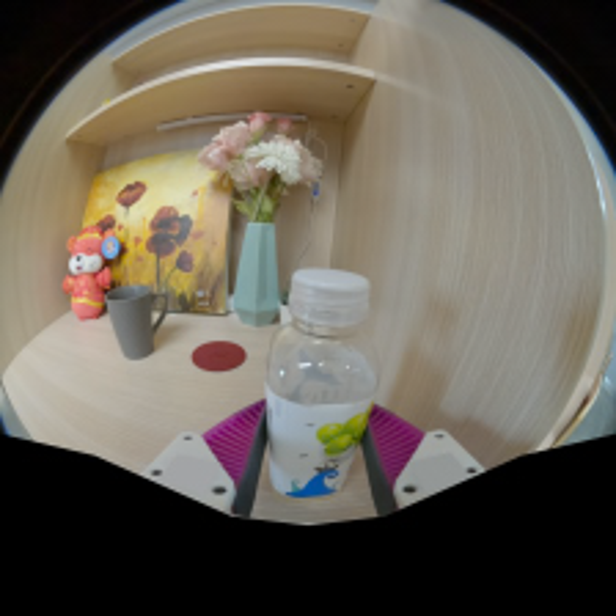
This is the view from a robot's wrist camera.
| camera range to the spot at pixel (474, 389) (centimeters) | 12.3 |
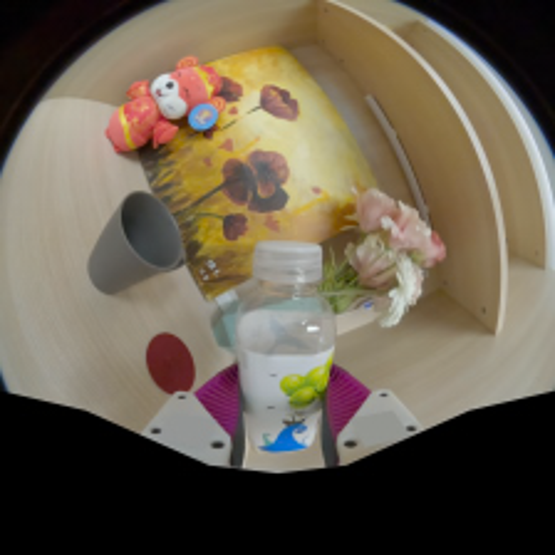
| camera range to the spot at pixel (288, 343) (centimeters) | 10.0 |
